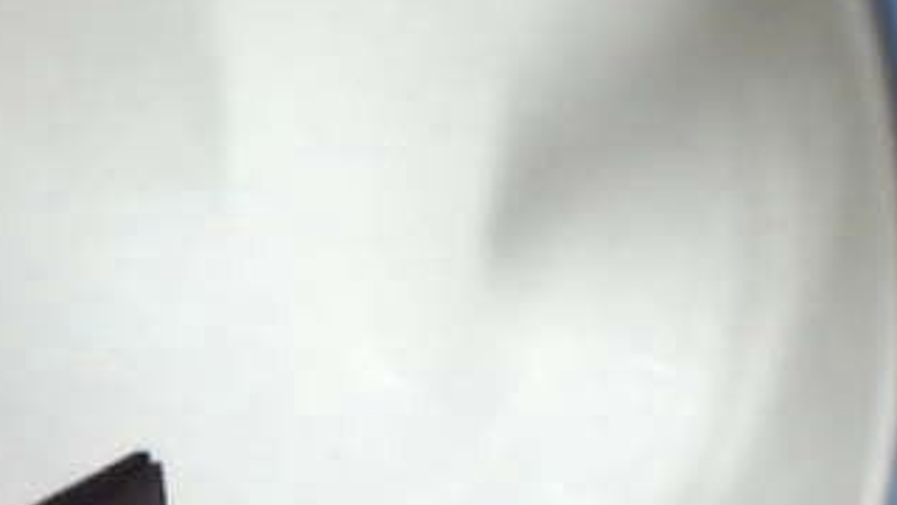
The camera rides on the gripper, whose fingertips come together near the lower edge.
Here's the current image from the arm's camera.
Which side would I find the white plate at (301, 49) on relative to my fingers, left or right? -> Left, that's it.
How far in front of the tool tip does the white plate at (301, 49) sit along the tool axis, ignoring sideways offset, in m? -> Close to 0.06 m.
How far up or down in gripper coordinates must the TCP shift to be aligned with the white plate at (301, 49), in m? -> Go 0.03 m up.
